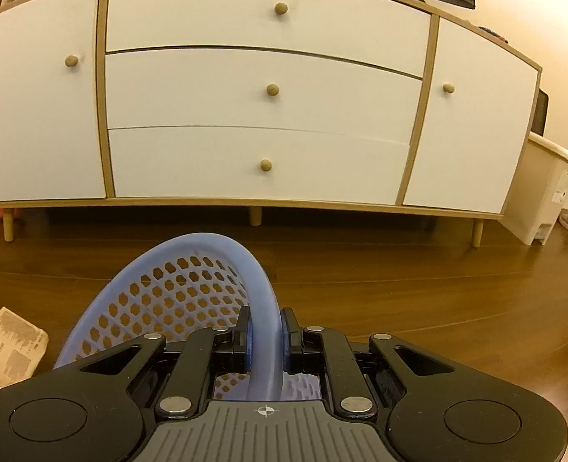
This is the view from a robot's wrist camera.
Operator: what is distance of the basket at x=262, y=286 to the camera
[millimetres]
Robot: Somewhere near 126 mm.
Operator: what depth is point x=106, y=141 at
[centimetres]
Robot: The camera is 47.9 cm from point x=106, y=141.
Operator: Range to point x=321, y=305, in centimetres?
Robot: Depth: 53.9 cm.
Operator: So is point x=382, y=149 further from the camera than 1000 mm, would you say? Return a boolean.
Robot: False
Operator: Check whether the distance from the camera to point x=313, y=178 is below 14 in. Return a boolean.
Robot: False
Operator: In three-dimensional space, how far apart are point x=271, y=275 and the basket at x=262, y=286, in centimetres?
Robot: Looks like 47.5 cm.
